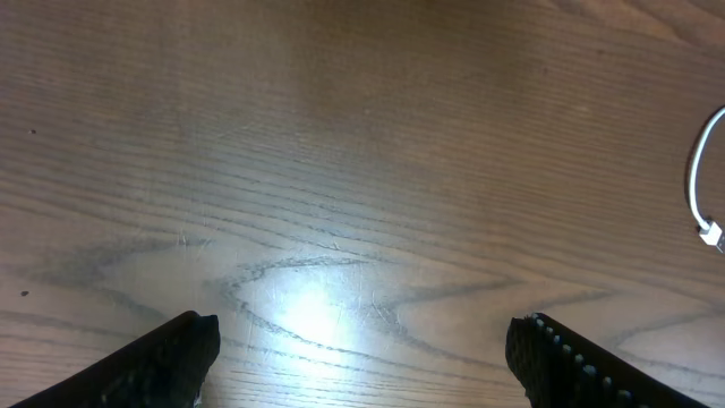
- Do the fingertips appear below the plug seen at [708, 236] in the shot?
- Yes.
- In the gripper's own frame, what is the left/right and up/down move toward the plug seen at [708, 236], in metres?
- The sideways and vertical offset from the gripper's axis to the plug seen at [708, 236] is 0.266 m to the right and 0.074 m down.
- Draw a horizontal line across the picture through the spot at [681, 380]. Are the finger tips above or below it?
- The finger tips appear above the spot at [681, 380] in the picture.
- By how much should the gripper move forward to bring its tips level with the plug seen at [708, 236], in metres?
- To be level with the plug seen at [708, 236], the gripper must still advance 0.173 m.
